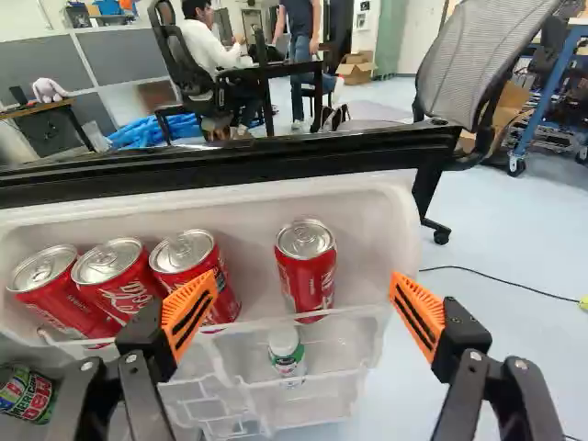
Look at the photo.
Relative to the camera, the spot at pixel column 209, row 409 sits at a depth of 40 cm.
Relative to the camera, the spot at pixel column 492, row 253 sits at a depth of 113 cm.
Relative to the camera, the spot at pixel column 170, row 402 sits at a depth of 36 cm.
